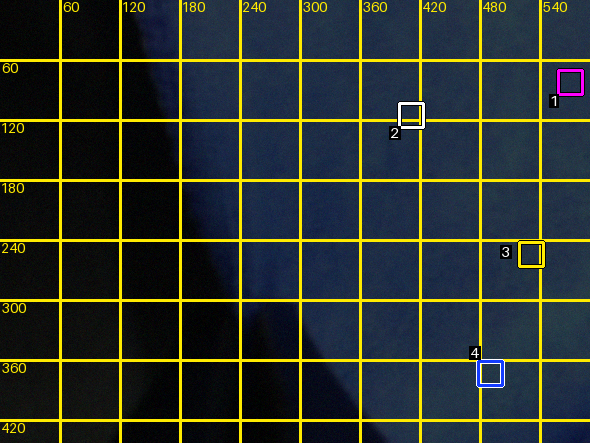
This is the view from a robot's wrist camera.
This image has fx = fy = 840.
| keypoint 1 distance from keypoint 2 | 4.7 centimetres |
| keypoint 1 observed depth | 20.4 centimetres |
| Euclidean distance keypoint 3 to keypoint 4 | 3.0 centimetres |
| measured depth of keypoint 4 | 20.5 centimetres |
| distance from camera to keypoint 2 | 18.1 centimetres |
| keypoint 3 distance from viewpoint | 20.7 centimetres |
